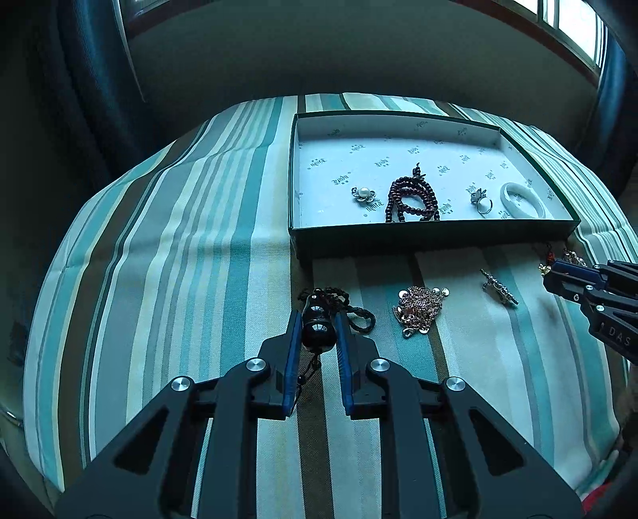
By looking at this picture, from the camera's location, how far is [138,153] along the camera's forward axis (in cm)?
54.1

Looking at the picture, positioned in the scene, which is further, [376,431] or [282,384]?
[376,431]

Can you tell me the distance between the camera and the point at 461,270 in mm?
175

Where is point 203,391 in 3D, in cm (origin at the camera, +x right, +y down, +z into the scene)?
(-3.7, 4.3, 6.4)

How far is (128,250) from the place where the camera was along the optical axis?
0.679 ft

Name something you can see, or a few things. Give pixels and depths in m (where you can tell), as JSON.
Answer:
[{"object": "black bead pendant", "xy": [318, 330], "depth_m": 0.110}, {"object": "dark braided cord", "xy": [355, 315]}, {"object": "pearl brooch", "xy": [364, 194], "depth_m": 0.218}]

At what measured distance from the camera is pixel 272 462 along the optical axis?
0.106 meters

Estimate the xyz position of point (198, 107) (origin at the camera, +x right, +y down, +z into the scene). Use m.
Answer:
(-0.404, -0.507, 0.635)

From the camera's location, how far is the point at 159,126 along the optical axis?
651 millimetres

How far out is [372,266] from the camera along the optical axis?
183 mm

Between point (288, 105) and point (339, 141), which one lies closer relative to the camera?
point (339, 141)

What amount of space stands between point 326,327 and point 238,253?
0.381 feet

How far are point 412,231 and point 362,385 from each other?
12.4 centimetres

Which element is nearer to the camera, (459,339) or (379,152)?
(459,339)

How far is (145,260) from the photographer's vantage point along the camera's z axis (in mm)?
198

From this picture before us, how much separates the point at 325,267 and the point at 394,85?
74.8 cm

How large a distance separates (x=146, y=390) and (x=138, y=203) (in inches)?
9.47

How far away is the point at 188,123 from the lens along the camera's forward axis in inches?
26.70
